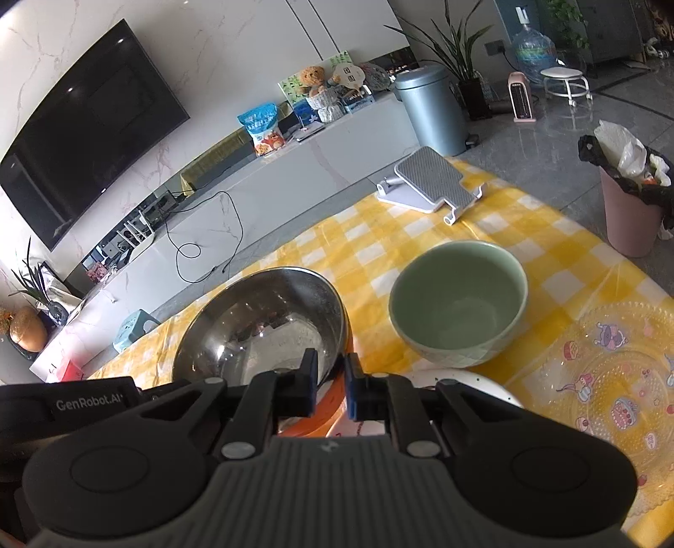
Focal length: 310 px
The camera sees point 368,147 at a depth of 55 in.
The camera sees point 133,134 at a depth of 47 in.
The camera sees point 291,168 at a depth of 54 in.
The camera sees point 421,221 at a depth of 14 in.
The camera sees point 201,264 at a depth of 59 in.
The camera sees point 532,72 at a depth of 51 in.
